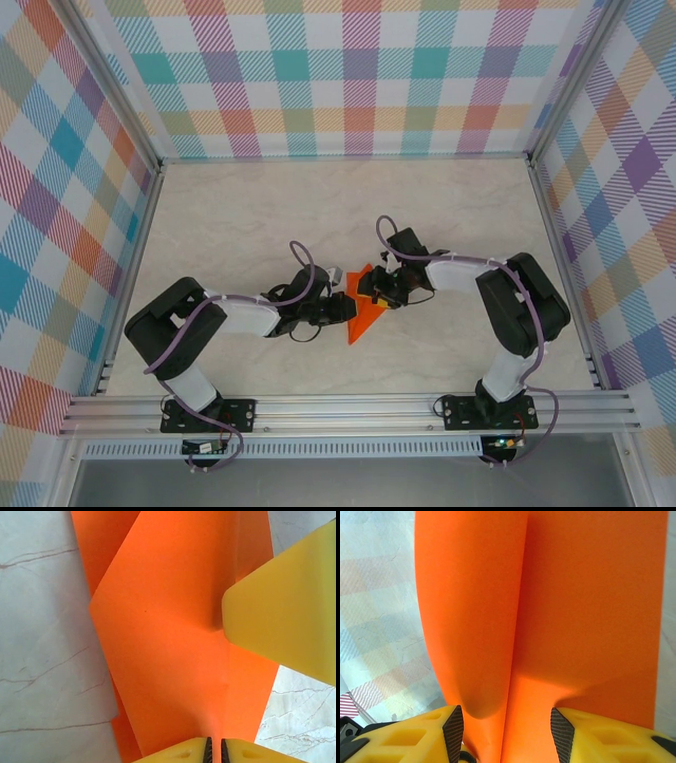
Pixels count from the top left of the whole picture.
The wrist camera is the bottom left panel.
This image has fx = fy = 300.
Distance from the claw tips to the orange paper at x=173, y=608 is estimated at 2 inches.
